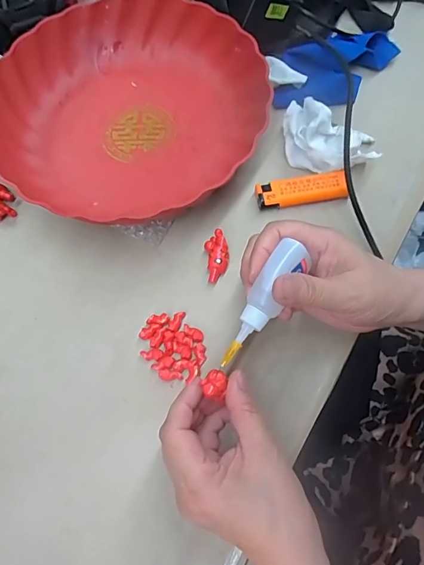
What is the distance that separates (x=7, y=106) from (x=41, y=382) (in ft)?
0.837

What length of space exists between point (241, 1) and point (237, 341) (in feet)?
1.075

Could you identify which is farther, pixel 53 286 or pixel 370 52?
pixel 370 52

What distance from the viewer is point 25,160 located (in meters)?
0.379

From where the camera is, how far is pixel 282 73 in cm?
40.3

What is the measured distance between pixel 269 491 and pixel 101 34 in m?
0.442

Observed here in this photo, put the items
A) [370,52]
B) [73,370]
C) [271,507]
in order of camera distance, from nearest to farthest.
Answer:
[271,507], [73,370], [370,52]

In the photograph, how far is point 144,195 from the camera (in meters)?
0.371

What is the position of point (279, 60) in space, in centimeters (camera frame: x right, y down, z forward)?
(6.7, -21.8, 40.6)

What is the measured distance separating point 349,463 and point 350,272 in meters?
0.227

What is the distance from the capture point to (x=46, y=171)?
38.1 centimetres

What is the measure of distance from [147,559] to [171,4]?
18.69 inches

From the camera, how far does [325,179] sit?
36.1cm

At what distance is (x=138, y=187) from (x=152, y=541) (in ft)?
0.914

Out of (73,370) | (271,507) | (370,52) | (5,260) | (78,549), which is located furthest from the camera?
(370,52)

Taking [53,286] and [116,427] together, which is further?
[53,286]

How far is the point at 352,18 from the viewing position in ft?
1.434

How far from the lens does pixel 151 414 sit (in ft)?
1.009

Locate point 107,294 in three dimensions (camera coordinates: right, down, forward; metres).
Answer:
(-0.088, 0.010, 0.347)

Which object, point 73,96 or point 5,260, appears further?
point 73,96

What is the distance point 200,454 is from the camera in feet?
0.777

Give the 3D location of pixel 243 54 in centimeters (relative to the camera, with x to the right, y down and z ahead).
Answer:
(2.9, -21.0, 38.1)

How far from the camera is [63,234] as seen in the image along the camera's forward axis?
1.207 feet
